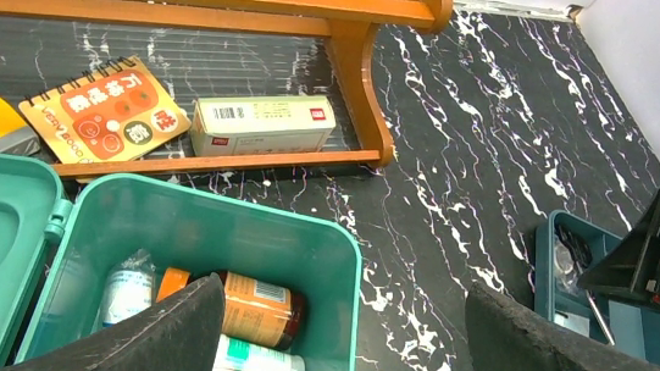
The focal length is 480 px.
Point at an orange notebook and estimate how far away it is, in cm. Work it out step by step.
Position in the image: (110, 114)
Opposite edges: (47, 143), (163, 90)
Apparent size = sqrt((163 - 47)**2 + (143 - 90)**2) = 128 px
Physical size ~ 10.3 cm
Depth = focal length * physical size / apparent size = 480 * 10.3 / 128 = 38.6 cm
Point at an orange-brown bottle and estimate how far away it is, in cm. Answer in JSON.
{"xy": [262, 314], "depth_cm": 32.5}
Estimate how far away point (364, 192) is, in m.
0.469
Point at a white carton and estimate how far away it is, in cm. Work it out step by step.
Position in the image: (229, 126)
Opposite edges: (191, 127), (334, 123)
Apparent size = sqrt((334 - 191)**2 + (127 - 123)**2) = 143 px
Physical size ~ 11.8 cm
Depth = focal length * physical size / apparent size = 480 * 11.8 / 143 = 39.6 cm
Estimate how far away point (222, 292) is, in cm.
15.8
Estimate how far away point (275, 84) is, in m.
0.487
